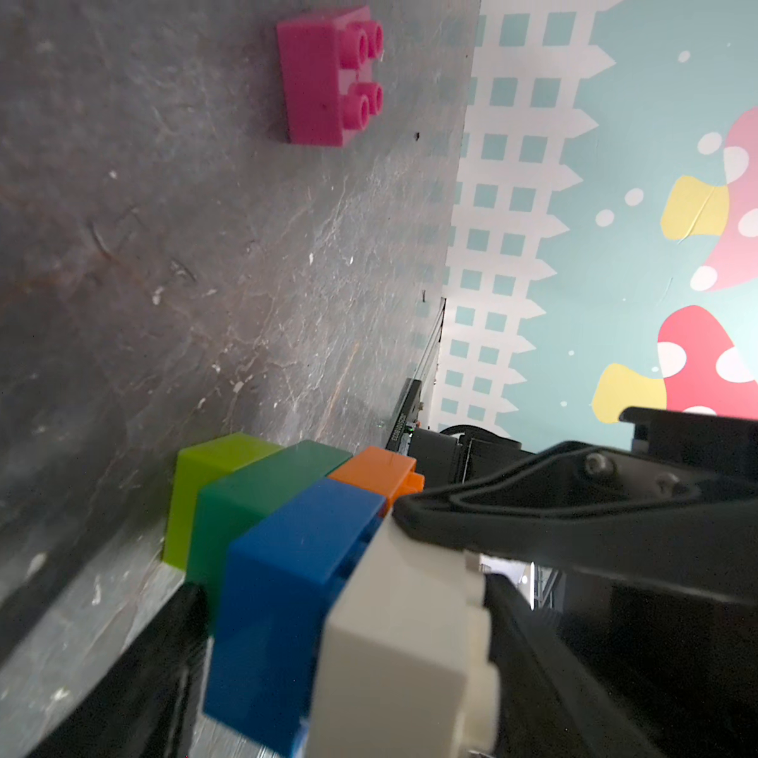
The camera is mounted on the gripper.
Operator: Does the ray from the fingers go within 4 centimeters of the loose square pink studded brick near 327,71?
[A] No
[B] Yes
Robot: [A]
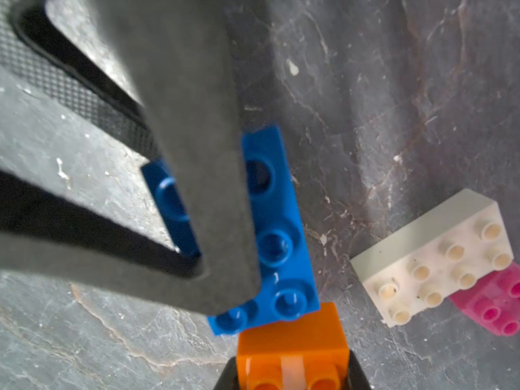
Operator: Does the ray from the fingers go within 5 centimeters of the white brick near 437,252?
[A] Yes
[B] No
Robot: [B]
